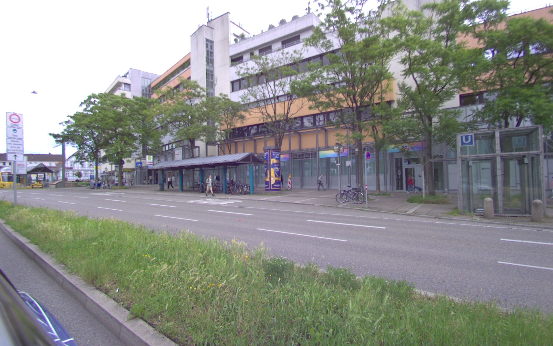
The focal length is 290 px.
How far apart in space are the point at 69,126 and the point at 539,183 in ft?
159

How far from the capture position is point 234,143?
128 feet

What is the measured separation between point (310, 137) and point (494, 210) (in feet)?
74.4

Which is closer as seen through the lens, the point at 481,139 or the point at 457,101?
the point at 481,139

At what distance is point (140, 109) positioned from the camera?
38.2 m

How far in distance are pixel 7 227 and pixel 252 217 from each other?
7.78 m

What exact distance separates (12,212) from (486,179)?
2966cm

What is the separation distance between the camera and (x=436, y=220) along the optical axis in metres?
11.8

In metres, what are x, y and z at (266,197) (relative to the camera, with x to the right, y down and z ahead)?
(-0.46, 2.02, 23.59)

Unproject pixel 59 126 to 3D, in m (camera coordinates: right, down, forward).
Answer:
(-28.23, -5.88, 38.11)

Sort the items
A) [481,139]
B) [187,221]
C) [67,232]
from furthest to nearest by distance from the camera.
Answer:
1. [481,139]
2. [187,221]
3. [67,232]

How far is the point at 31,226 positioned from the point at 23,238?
1.55 meters

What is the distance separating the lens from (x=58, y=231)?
5737 mm

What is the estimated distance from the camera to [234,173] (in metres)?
39.8

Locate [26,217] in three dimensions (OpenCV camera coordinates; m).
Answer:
(-7.21, 1.29, 8.41)

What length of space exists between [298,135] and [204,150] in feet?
55.5

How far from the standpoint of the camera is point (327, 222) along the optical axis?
10919 millimetres

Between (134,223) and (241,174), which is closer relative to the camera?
(134,223)

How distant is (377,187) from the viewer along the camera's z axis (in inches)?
1127

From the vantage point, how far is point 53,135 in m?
40.0

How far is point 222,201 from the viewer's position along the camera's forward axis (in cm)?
2211

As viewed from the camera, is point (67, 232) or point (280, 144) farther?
point (280, 144)

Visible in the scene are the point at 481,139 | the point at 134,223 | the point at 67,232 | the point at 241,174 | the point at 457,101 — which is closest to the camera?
the point at 67,232
